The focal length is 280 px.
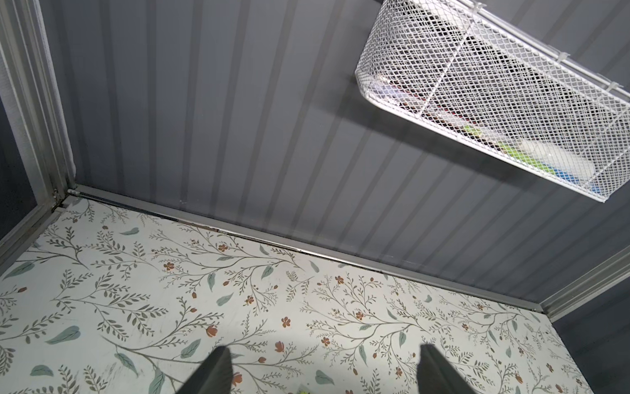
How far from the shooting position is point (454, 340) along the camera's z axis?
22.19 inches

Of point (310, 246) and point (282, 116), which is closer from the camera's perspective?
point (282, 116)

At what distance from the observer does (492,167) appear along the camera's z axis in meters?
0.509

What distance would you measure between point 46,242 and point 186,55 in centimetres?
33.7

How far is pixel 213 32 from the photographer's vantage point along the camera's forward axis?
0.384 m

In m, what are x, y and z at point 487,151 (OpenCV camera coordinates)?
(0.213, -0.053, 0.340)

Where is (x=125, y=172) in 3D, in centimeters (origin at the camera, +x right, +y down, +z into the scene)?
(-35.1, -4.2, 52.8)

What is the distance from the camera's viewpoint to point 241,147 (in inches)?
19.37

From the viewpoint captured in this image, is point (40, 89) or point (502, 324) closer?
point (40, 89)

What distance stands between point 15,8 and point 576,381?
45.22 inches

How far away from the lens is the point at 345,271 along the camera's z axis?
592 millimetres

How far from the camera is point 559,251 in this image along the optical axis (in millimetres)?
647

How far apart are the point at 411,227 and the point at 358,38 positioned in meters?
0.381

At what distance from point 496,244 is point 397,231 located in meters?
0.240

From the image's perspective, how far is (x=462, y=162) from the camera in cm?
50.4

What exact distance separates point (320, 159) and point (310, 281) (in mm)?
221

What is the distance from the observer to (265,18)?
37.3cm

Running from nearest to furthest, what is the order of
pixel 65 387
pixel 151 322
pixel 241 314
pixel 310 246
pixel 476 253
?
pixel 65 387, pixel 151 322, pixel 241 314, pixel 310 246, pixel 476 253

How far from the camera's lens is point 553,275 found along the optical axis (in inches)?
27.75

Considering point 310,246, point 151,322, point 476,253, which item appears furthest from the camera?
point 476,253

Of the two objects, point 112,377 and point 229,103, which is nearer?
point 112,377

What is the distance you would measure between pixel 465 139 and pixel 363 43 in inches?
7.28

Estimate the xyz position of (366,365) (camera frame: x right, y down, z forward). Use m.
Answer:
(0.087, 0.267, 0.466)
